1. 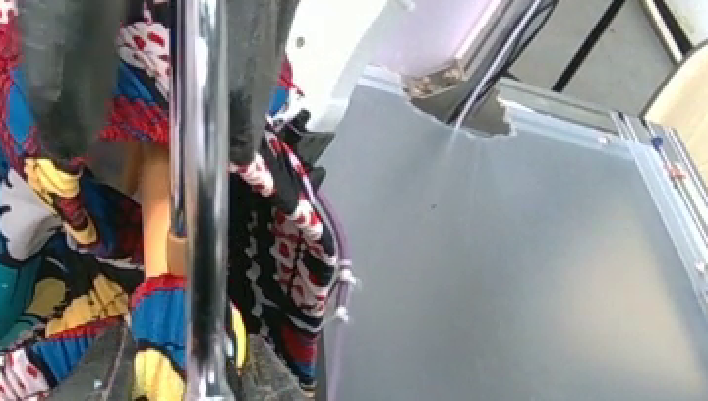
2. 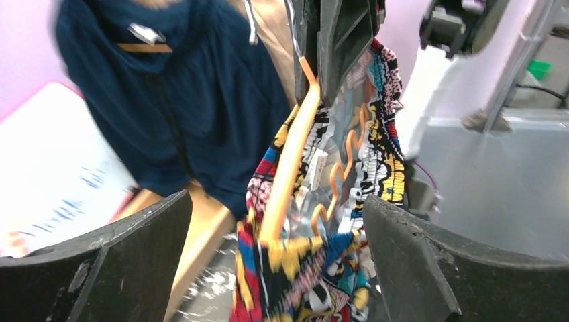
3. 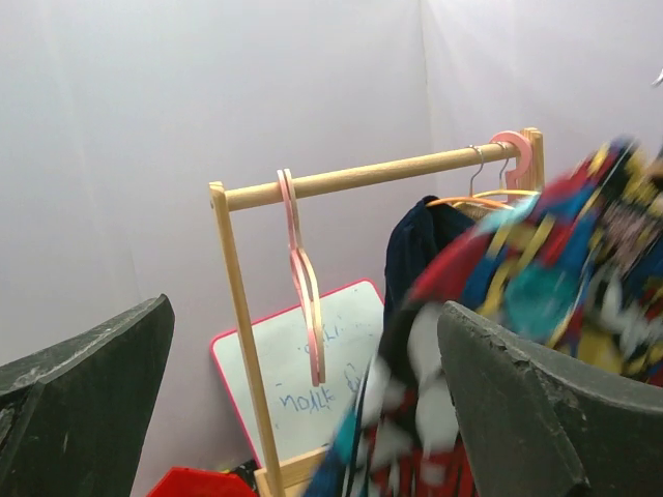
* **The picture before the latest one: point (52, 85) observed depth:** 69 cm
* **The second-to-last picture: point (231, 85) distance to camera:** 50 cm
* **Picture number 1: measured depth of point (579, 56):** 186 cm
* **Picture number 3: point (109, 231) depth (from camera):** 79 cm
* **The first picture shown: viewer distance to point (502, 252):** 75 cm
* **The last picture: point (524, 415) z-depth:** 9 cm
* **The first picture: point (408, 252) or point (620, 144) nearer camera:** point (408, 252)
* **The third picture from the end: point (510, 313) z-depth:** 70 cm
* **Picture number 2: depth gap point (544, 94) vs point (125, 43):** 122 cm
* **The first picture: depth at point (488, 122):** 87 cm
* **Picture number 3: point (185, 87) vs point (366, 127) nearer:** point (185, 87)
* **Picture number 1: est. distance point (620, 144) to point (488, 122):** 17 cm
